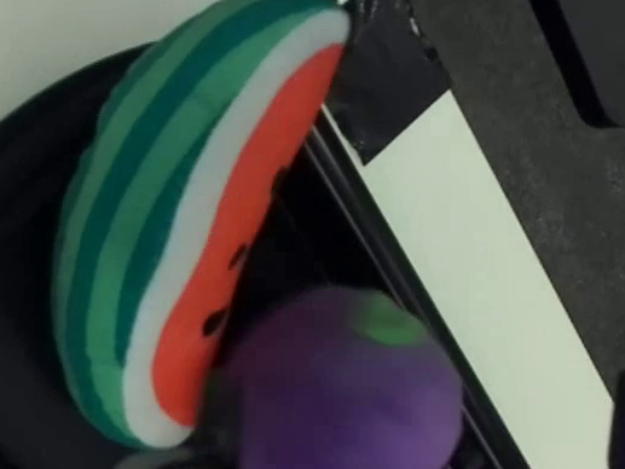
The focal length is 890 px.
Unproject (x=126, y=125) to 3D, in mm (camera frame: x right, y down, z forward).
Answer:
(-44, -25, 208)

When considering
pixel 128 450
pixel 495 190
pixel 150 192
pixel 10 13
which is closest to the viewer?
pixel 150 192

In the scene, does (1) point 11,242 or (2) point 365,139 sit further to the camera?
(2) point 365,139

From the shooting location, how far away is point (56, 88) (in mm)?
233

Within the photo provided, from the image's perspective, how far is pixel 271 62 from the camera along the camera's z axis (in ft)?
0.68

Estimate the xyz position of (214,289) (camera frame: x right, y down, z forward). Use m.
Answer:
(-0.025, 0.014, 0.226)

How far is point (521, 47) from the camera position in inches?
59.70

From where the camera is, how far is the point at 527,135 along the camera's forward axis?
1.54 m

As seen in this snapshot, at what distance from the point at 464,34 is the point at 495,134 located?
6.71 inches

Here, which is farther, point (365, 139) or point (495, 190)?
point (495, 190)

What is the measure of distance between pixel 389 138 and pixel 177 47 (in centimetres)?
13.2

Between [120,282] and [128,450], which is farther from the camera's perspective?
[128,450]

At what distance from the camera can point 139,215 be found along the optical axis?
0.21 metres

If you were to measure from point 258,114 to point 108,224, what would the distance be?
4.4 cm

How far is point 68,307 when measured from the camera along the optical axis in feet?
0.73

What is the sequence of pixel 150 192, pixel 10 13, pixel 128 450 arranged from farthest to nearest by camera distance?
pixel 128 450 → pixel 10 13 → pixel 150 192

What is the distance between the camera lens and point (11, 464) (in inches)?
9.63

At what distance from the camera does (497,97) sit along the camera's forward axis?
4.905 ft

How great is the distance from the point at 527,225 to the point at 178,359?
4.530 ft

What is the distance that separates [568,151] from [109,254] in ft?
4.83

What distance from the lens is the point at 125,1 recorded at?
272 millimetres

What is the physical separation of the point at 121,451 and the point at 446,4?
1258 mm

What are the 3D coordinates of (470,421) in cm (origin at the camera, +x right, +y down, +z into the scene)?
(5.7, 6.8, 32.2)
